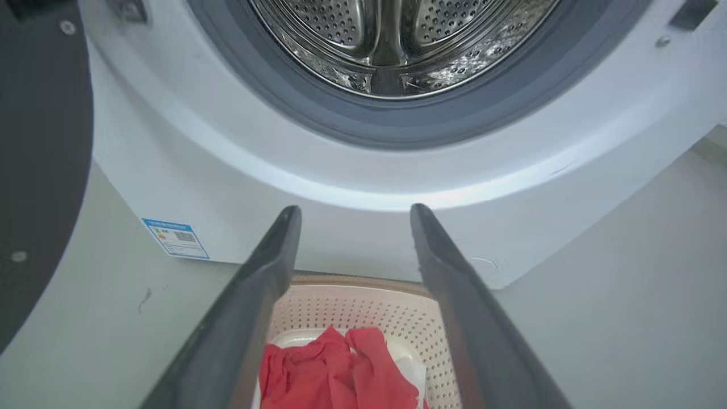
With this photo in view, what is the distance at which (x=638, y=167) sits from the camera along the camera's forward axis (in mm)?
278

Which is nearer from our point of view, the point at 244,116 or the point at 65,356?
the point at 244,116

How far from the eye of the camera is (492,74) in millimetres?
289

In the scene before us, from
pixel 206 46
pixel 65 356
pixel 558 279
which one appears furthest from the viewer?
pixel 558 279

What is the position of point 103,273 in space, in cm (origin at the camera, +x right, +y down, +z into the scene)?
(-45.5, 13.4, 47.5)

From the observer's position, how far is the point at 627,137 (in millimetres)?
250

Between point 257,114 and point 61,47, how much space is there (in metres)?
0.142

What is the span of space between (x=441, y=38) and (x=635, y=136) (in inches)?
17.15

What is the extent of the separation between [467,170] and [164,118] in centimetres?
31.6

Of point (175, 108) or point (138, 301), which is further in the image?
point (138, 301)

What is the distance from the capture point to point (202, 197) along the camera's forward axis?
34.7cm

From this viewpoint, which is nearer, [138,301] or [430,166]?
[430,166]

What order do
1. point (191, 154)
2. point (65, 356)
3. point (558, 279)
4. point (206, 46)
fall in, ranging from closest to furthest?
point (206, 46) < point (191, 154) < point (65, 356) < point (558, 279)

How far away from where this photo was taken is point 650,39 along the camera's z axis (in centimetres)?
20.4

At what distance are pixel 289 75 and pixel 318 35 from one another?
0.369 metres

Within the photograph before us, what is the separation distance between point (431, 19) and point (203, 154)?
1.659 feet

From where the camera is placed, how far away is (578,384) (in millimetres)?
463

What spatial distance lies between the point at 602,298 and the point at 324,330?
1.927 ft

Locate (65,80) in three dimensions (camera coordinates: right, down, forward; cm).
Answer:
(-19.3, -7.6, 17.1)

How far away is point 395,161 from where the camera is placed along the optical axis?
1.034ft

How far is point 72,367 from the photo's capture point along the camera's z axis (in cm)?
38.6

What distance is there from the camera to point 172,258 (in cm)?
50.7

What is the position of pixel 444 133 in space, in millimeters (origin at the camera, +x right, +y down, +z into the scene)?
(82, -63, 279)
